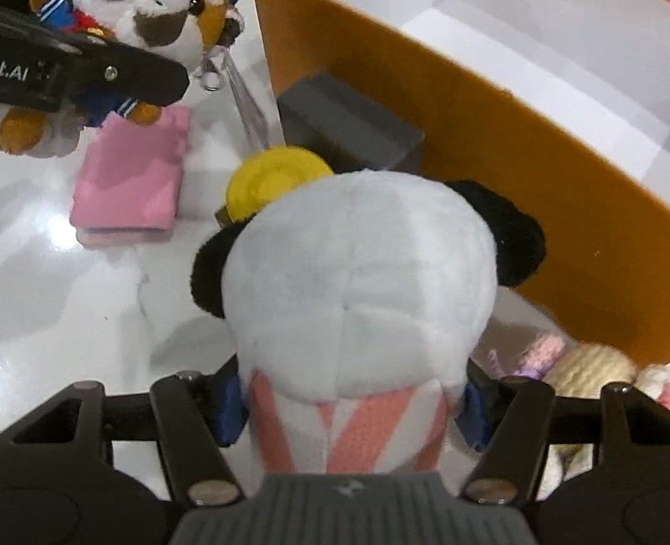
Tell me the distance from the viewpoint to the pink cloth @ (131, 177).
=> Around 27.7 centimeters.
Find the real distance, not the image one, between pixel (397, 313) and the panda plush @ (362, 285).
=> Best guess: 0.9 centimeters.
Report the depth difference of the grey block @ (350, 128) with respect to the panda plush @ (362, 285).
=> It's 11.7 centimeters deeper.
Which is nearer to the camera, would you say: the marble table @ (14, 323) or pixel (499, 53)?
=> the marble table @ (14, 323)
What distance is pixel (119, 71) from the camera at?
=> 13.5 centimeters, roughly.
How far apart, point to point, are the marble table @ (14, 323) and the pink cloth @ (131, 177)?
=> Around 12.7 centimeters, point to point.
Give me the direct distance from the grey block @ (350, 128) to pixel (576, 87).
=> The distance is about 22.3 centimeters.
Work out which of pixel (612, 409) and pixel (495, 15) is closer to the camera.
=> Pixel (612, 409) is closest.
